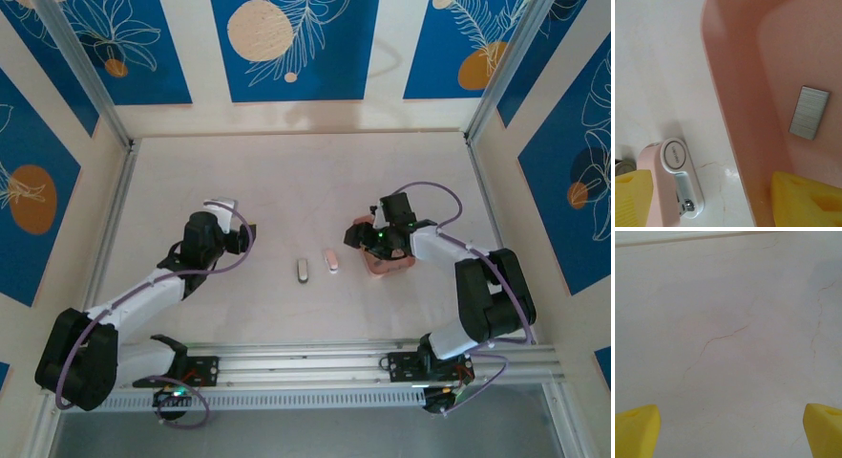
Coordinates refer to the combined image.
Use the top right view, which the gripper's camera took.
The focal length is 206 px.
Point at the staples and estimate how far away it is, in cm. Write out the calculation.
Pixel: (809, 111)
Edges: (801, 137), (816, 89)
Size in pixels = √((816 - 801)² + (137 - 89)²) = 50 px
Actual size ≈ 2.6 cm
Distance from the camera = focal length × actual size / size in pixels = 206 × 2.6 / 50 = 10.7 cm
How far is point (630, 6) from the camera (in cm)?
17.5
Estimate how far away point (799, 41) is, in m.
0.102
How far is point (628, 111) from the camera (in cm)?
20.2
